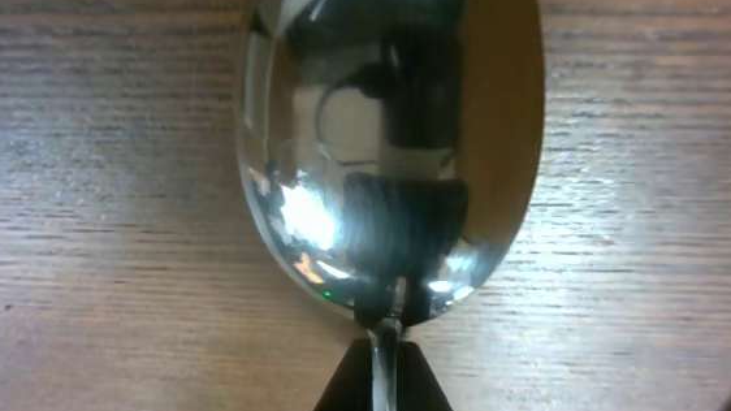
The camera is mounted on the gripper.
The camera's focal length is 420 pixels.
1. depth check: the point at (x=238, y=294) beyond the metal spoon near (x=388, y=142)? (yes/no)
yes
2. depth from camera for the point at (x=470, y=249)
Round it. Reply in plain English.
0.07 metres or so.
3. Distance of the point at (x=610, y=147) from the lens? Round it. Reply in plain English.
It's 0.07 metres away.
